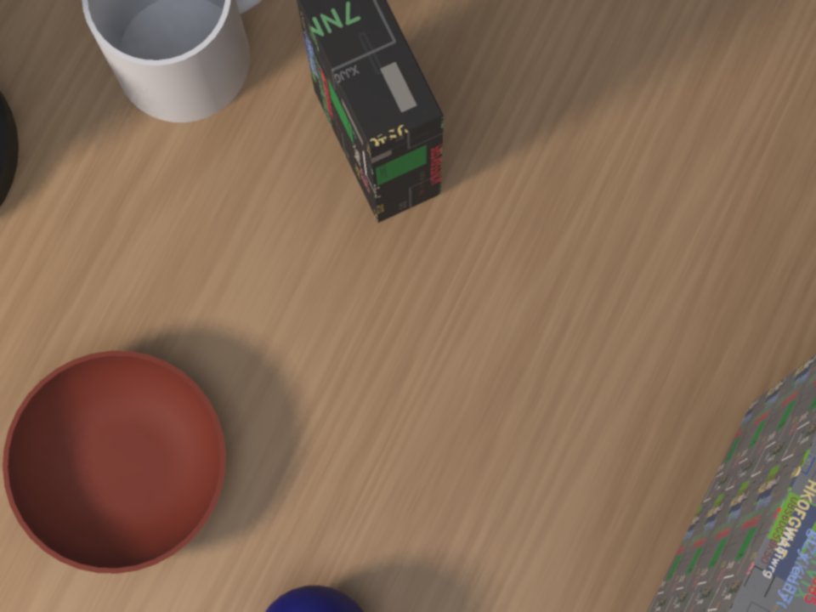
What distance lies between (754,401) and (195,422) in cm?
32.4

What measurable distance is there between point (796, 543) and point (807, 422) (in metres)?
0.070

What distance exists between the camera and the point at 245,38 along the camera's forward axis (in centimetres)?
105.1

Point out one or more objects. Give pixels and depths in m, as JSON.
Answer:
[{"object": "box", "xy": [375, 101], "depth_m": 0.905}]

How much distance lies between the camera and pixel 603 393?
3.403ft

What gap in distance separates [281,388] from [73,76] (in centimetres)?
23.2

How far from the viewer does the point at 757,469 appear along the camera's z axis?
857 mm

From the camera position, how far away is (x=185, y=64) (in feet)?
3.196

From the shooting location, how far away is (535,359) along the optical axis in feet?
3.417

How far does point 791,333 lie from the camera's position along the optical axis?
104.3cm

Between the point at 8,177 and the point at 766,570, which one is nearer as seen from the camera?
the point at 766,570

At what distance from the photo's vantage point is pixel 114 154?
106.8 centimetres

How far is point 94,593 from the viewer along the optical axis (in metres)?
1.018

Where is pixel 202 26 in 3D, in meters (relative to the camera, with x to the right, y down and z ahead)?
(-0.125, -0.171, 1.078)

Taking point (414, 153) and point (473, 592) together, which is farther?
point (473, 592)

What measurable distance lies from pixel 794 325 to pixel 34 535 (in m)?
0.456

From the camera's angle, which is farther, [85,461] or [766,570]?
[85,461]

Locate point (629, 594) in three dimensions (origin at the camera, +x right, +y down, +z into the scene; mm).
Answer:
(127, 166, 1015)
